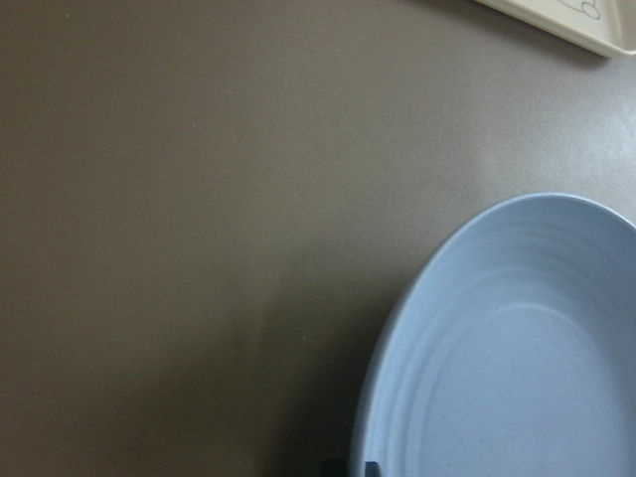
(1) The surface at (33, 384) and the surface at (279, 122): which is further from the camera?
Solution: The surface at (279, 122).
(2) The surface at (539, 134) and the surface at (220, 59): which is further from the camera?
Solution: The surface at (539, 134).
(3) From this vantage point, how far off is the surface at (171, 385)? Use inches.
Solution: 6.3 inches.
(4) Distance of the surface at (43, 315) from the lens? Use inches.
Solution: 5.9 inches.
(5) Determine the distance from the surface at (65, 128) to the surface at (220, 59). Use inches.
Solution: 2.8 inches.
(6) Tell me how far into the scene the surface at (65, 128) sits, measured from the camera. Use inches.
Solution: 6.6 inches.
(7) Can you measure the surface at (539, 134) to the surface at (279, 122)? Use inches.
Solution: 6.5 inches.
